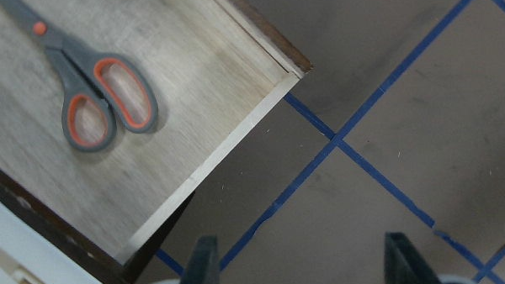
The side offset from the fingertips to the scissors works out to 15.2cm left.
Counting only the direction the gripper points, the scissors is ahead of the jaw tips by 16.1cm.
